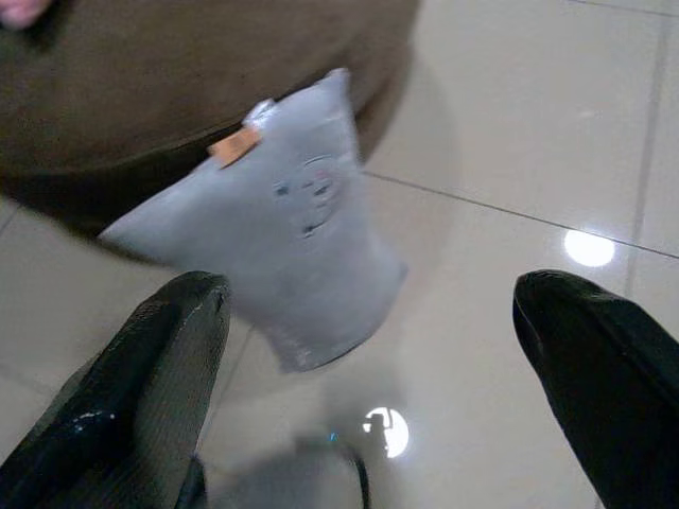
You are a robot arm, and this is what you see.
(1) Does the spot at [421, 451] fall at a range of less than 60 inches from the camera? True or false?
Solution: True.
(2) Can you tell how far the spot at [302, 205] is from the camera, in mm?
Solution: 433 millimeters.
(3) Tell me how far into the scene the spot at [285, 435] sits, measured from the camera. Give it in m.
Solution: 0.66 meters.
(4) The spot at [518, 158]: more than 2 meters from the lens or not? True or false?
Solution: False.
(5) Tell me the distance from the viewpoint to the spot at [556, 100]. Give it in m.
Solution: 0.86 meters.
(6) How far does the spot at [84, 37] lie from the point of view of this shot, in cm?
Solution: 44 centimeters.
